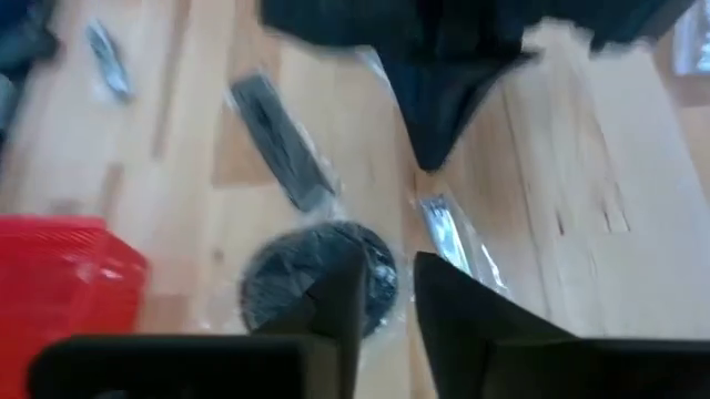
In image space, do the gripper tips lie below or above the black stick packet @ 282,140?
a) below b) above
a) below
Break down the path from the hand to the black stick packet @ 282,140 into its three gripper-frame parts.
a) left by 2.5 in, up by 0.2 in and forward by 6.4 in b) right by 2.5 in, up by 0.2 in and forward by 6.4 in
a) left by 2.5 in, up by 0.2 in and forward by 6.4 in
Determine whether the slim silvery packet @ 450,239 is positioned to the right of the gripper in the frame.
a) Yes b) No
a) Yes
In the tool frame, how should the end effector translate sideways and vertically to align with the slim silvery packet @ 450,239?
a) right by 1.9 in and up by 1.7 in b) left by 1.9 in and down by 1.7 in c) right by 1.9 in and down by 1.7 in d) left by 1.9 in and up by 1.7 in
c) right by 1.9 in and down by 1.7 in
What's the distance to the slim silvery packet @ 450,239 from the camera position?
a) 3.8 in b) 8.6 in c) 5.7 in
b) 8.6 in
